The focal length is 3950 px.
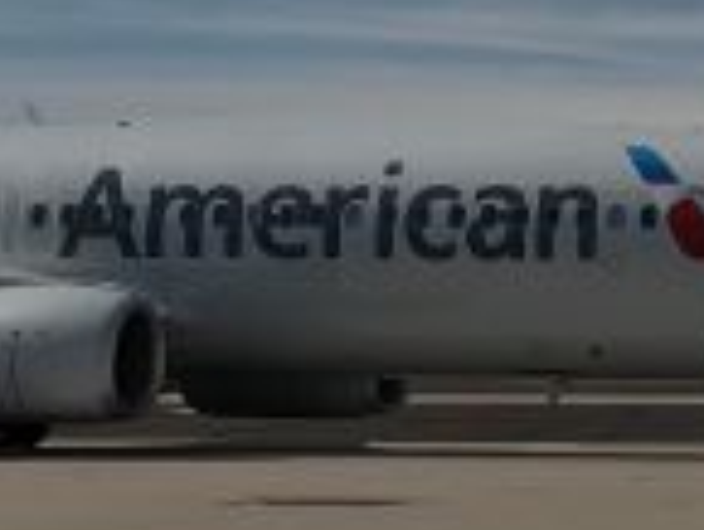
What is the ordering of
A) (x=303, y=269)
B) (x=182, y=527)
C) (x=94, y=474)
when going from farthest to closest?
(x=303, y=269)
(x=94, y=474)
(x=182, y=527)

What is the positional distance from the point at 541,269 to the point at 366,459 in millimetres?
3693

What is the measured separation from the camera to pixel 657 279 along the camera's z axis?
134 feet

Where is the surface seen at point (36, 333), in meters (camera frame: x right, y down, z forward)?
(-3.27, 0.71, 41.01)

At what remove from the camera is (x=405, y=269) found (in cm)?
4189

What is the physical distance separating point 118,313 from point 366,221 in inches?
113

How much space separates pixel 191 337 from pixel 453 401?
15456 millimetres

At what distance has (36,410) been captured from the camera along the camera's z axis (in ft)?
135

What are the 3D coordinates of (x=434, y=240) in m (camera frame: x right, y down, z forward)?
(0.86, -0.26, 41.71)

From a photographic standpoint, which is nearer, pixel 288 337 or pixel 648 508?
pixel 648 508

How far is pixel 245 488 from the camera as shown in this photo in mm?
32603

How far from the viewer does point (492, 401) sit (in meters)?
58.9

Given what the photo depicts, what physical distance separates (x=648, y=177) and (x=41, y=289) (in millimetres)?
6557

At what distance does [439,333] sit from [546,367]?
1183mm

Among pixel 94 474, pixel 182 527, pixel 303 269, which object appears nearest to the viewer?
pixel 182 527

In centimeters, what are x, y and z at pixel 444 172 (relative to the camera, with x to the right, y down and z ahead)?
(97, -98, 4207)

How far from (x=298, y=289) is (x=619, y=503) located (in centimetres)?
1293

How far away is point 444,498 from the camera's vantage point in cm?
3064

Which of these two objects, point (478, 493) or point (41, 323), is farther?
point (41, 323)

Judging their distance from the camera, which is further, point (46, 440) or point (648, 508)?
point (46, 440)

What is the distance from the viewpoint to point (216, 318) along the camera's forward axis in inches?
1697

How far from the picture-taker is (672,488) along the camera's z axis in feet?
106

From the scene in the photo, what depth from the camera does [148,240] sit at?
4334 cm
